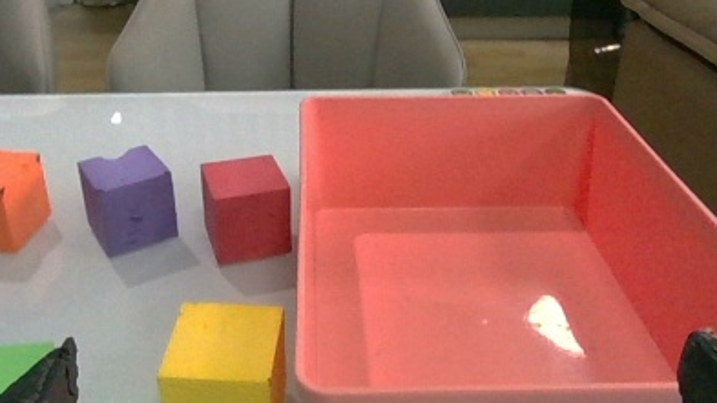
I need to move sideways to line up with the yellow block, and the move is 4.3 centimeters left.
The approach depth from the fingertips to the yellow block is about 20.0 centimeters.
Going by the hand-eye camera, the hand must shift toward the yellow block down.
